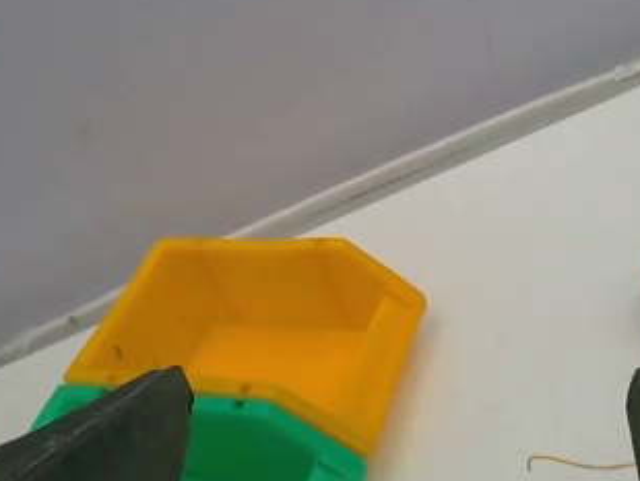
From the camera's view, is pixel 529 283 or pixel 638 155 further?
pixel 638 155

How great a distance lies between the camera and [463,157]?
66.8 cm

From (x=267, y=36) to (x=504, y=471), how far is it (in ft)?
1.15

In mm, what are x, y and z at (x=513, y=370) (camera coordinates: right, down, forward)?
(116, 78, 474)

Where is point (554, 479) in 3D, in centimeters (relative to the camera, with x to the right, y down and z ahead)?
(12.4, 12.7, 41.0)

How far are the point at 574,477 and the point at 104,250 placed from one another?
16.47 inches

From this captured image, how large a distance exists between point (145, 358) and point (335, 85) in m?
0.25

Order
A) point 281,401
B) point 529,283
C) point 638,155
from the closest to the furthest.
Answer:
point 281,401 < point 529,283 < point 638,155

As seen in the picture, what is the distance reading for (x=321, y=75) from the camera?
626 mm

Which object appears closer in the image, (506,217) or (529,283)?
(529,283)

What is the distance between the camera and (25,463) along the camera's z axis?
0.334 ft

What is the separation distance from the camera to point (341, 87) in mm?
637

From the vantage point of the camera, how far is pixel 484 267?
1.797 ft

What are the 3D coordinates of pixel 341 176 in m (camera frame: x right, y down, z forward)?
(0.019, -0.053, 0.683)

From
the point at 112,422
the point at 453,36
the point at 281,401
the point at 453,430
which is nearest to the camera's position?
the point at 112,422

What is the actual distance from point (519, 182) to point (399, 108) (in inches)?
4.74

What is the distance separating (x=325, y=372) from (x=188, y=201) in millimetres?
211

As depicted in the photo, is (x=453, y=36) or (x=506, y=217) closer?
(x=506, y=217)

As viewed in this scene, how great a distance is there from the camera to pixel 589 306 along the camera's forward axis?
1.600 ft

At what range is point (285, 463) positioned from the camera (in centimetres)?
43.8

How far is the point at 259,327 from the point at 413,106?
0.22m

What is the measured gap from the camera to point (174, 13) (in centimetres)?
57.8

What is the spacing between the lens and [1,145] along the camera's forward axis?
605mm
